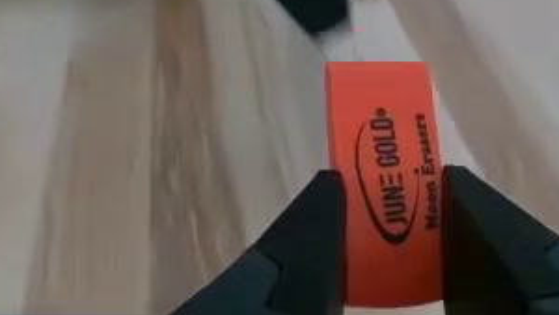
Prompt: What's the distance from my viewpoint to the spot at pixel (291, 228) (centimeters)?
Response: About 8.2 centimeters.

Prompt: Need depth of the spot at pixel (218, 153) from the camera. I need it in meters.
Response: About 0.264 meters.

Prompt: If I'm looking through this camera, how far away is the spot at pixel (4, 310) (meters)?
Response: About 0.221 meters.

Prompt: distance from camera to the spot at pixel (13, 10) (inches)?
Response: About 14.3 inches.

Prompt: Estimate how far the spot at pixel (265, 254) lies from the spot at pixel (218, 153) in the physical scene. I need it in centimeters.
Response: About 19.1 centimeters.

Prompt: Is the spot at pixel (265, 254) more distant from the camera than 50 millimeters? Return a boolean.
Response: True

